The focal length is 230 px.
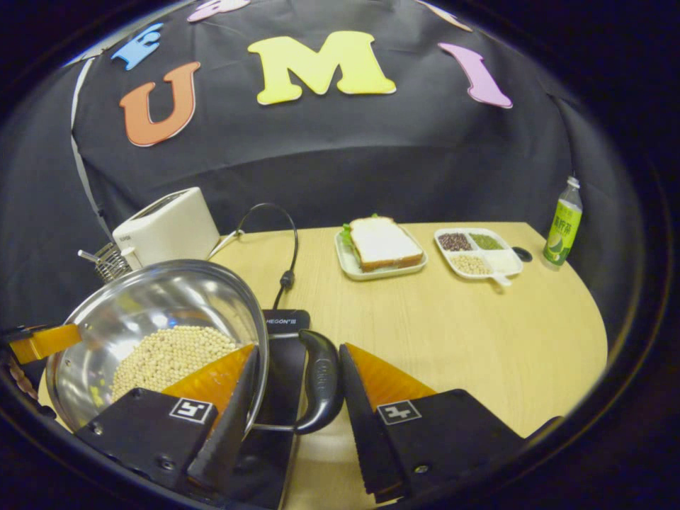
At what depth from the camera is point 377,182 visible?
1.917 ft

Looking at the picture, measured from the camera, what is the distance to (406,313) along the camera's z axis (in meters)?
0.294

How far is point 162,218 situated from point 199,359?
0.893 feet

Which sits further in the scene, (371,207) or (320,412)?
(371,207)

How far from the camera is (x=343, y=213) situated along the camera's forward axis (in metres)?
0.633

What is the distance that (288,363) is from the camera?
18.1 cm

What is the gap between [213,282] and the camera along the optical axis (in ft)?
0.647

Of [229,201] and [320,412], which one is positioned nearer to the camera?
[320,412]

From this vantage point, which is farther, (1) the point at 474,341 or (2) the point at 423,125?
(2) the point at 423,125

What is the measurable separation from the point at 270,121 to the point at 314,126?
116 millimetres

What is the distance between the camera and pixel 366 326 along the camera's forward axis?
28.0 centimetres

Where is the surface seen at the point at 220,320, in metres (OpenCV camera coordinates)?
(-0.117, 0.075, 0.197)

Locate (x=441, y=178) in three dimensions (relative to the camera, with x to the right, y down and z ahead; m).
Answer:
(0.297, -0.243, 0.571)

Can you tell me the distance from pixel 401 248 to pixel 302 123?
431 mm

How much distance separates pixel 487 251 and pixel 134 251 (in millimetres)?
629

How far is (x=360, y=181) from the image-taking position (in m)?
0.583

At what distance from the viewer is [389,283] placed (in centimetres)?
34.8

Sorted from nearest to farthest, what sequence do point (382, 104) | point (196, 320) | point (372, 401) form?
point (372, 401) < point (196, 320) < point (382, 104)

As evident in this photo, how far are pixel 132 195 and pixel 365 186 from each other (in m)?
0.712

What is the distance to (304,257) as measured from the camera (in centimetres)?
42.9

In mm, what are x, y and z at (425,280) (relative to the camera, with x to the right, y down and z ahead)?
(138, 45, 347)

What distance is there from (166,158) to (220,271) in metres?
0.567

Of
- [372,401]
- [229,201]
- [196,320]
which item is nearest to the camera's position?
[372,401]
